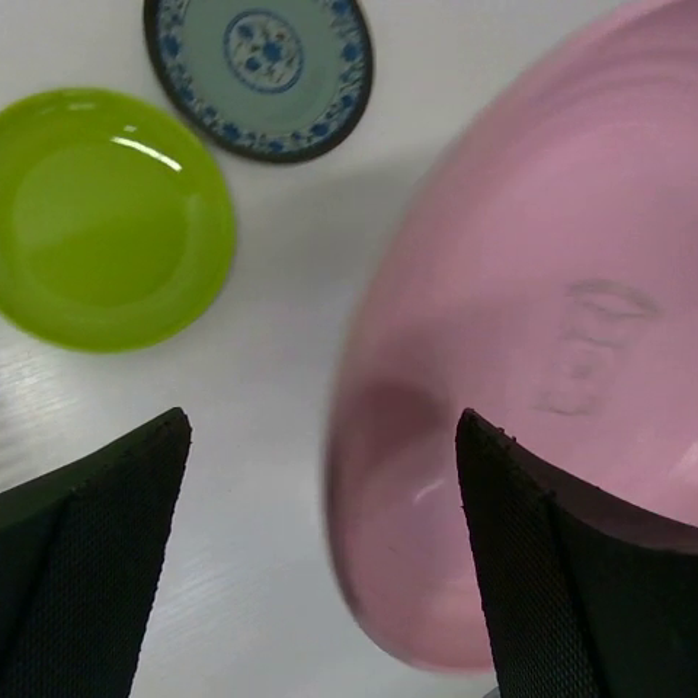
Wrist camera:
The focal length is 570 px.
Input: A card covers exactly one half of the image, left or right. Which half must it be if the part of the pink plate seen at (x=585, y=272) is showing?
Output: left
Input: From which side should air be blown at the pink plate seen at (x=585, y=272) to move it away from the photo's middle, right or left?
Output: left
